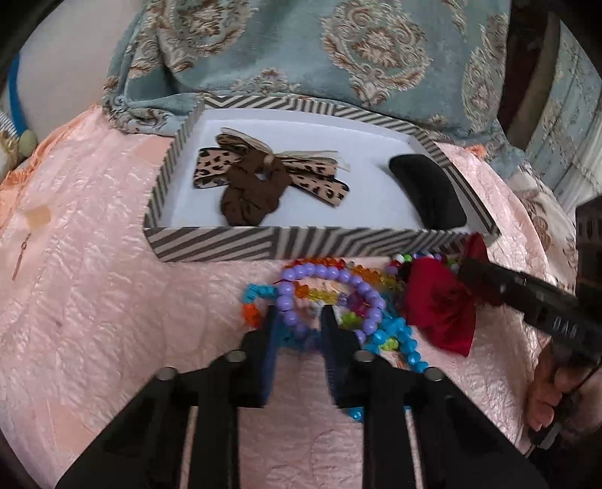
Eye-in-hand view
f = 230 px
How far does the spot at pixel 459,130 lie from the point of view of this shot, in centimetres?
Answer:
39 centimetres from the camera.
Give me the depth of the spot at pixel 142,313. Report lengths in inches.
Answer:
It's roughly 4 inches from the lens.
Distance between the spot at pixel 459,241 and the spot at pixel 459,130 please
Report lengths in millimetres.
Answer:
~401 millimetres
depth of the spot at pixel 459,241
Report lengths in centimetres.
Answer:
It's 17 centimetres away.
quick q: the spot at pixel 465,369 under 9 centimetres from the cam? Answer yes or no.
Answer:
No
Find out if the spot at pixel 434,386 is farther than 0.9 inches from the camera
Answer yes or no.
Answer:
Yes
